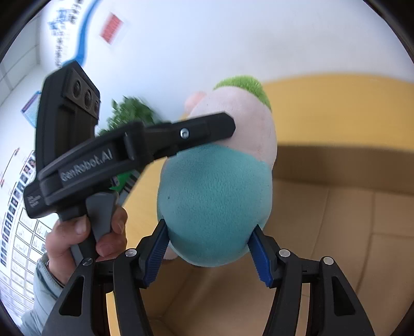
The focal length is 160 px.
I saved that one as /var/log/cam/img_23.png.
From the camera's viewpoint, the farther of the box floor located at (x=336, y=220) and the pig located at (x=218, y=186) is the box floor.
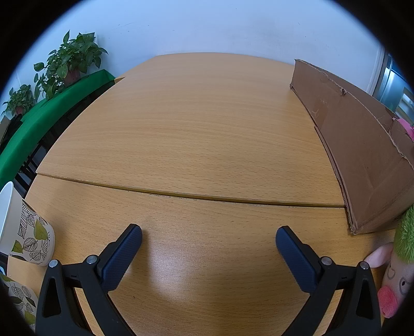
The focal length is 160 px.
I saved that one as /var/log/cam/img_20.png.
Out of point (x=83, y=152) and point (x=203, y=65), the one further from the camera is point (x=203, y=65).
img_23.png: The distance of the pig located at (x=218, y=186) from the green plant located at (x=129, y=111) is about 104 cm.
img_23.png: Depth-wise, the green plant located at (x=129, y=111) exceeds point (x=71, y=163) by 82 cm.
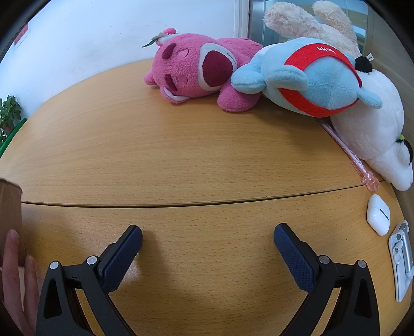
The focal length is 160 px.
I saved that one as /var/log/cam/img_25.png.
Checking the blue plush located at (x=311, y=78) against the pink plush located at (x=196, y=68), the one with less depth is the blue plush.
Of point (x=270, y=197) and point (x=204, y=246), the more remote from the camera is point (x=270, y=197).
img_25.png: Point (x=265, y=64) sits 13 cm from the camera.
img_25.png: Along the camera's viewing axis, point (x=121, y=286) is 8 cm out.
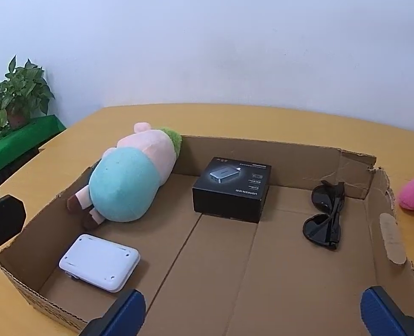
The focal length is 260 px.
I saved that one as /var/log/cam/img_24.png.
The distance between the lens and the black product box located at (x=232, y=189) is 36 cm.
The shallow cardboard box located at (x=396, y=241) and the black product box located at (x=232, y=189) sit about 22 cm from each other.
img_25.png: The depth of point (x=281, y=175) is 14 cm.
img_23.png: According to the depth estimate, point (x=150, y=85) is 80 cm from the camera.
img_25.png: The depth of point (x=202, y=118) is 20 cm.
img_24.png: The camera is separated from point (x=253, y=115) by 77 cm.
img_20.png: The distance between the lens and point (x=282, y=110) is 22 cm.
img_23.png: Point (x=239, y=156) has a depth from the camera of 10 cm.
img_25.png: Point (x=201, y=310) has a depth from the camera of 8 cm.
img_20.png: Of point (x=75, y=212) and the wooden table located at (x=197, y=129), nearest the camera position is point (x=75, y=212).
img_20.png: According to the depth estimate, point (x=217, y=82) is 28 cm from the camera.
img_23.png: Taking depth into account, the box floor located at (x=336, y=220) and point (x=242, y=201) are 17 cm apart.
